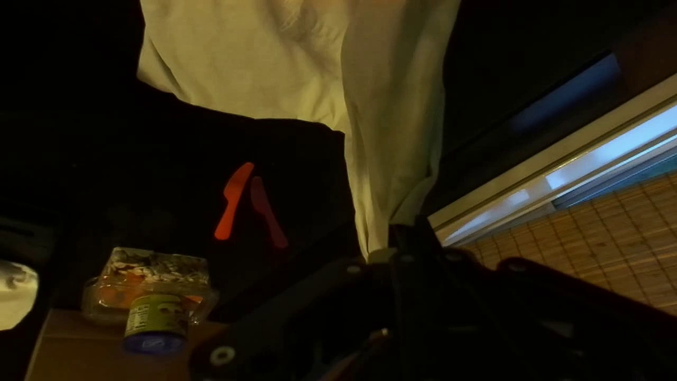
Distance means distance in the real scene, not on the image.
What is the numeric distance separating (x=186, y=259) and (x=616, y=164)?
914mm

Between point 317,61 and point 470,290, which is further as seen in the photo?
point 317,61

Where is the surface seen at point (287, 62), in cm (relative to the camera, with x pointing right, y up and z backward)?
(-4.8, 12.0, -35.7)

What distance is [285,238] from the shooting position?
0.61m

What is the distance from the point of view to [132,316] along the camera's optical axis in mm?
557

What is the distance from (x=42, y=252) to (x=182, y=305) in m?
0.19

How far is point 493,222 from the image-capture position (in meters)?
1.12

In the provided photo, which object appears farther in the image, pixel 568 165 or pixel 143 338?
pixel 568 165

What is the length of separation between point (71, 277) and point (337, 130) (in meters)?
0.49

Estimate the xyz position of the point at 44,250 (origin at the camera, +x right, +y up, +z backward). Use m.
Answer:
(-0.376, -0.074, -0.493)

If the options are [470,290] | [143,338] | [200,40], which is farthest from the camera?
[143,338]

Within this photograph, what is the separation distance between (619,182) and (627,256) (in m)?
0.17

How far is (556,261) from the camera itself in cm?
96.7

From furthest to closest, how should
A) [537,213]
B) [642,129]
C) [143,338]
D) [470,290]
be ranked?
[537,213], [642,129], [143,338], [470,290]

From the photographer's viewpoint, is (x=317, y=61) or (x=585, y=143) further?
(x=585, y=143)

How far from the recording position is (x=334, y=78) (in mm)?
374

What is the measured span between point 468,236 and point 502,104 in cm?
77.3

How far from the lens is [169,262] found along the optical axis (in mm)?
590

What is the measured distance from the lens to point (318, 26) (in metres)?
0.34

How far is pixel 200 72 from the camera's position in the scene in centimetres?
35.4

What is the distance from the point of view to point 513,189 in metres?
1.00

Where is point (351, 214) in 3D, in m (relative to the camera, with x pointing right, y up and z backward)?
(0.017, -0.033, -0.583)

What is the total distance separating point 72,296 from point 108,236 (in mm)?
200
